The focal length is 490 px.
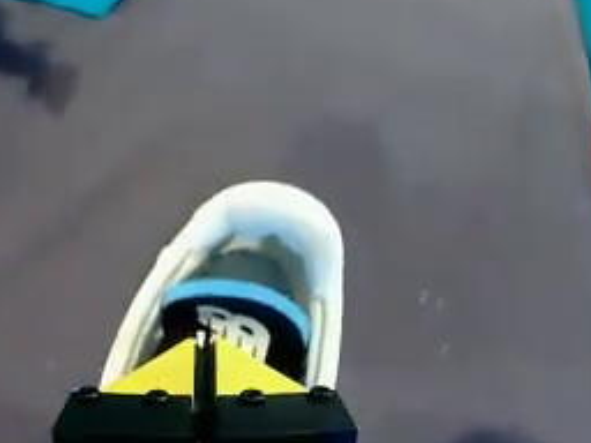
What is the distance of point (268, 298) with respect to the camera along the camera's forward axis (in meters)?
0.139

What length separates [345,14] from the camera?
0.337 metres

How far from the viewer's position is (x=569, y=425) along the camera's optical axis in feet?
0.861

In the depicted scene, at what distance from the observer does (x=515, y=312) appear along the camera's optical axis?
0.923 feet

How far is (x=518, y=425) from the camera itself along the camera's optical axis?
0.838 ft

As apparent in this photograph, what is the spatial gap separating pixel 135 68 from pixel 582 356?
0.354 m

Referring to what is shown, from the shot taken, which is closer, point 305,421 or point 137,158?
point 305,421

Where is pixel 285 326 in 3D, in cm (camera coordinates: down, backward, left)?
(3.1, -14.2, 0.2)

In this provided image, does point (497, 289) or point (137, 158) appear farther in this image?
point (497, 289)

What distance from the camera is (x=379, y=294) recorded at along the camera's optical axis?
265 millimetres

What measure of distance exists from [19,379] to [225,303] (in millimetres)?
142

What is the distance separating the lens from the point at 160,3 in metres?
0.304

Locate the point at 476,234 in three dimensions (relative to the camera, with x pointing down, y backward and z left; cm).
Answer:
(1.0, -29.4, -11.5)

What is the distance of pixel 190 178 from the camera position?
263mm

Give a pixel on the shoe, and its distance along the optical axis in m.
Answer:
(234,257), 0.145 m

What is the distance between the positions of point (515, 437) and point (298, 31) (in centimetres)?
30.1

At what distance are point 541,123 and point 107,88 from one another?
1.048 ft

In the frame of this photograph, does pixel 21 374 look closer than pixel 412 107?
Yes
